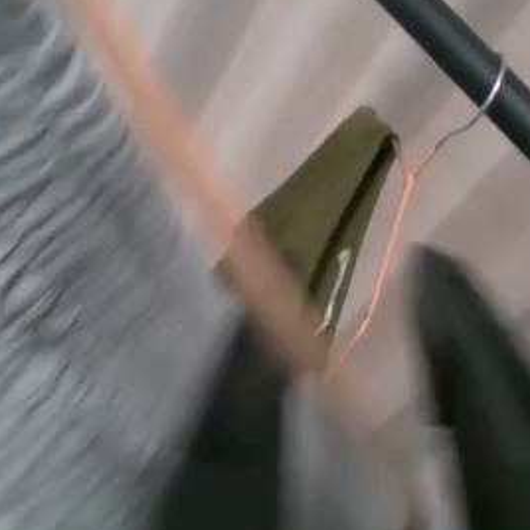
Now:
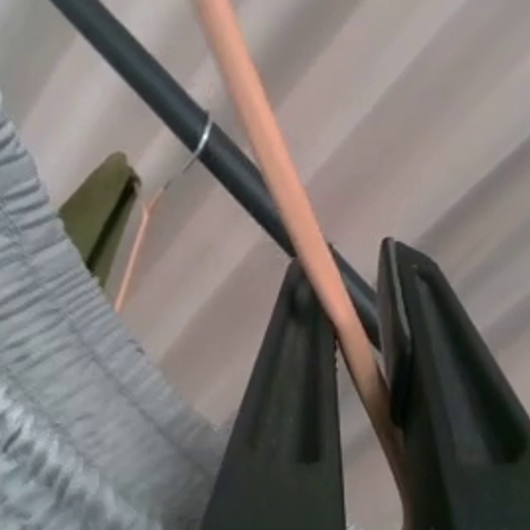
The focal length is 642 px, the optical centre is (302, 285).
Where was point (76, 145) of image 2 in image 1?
[284, 87]
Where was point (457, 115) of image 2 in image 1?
out of view
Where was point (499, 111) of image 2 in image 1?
out of view
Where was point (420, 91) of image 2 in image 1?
out of view
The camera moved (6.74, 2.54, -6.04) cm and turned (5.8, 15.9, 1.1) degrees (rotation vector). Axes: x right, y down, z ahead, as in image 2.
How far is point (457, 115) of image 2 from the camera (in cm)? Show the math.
Same point in image 1: out of view, so can't triangulate
Depth ≈ 99.2 cm
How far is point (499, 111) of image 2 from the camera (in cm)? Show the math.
Same point in image 1: out of view, so can't triangulate
Depth ≈ 96.9 cm
